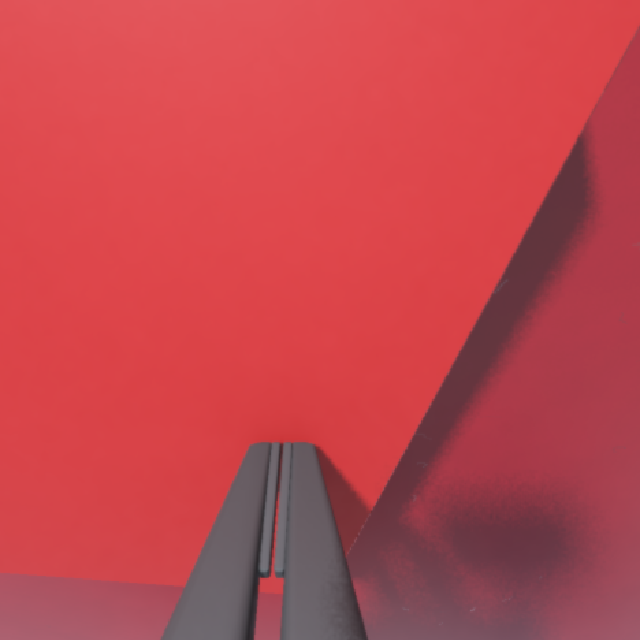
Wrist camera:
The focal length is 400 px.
Prompt: Depth of the spot at <506, 611> from the viewer?
Response: 0.239 m.

Prompt: Depth of the spot at <629, 349> from the viewer?
Response: 0.126 m.

Prompt: Depth of the box at pixel <233, 214> from the viewer?
Response: 0.069 m.

Prompt: Depth of the spot at <616, 565> from the viewer?
Response: 0.209 m.

Prompt: Depth of the spot at <510, 443> from the viewer?
Response: 0.151 m.

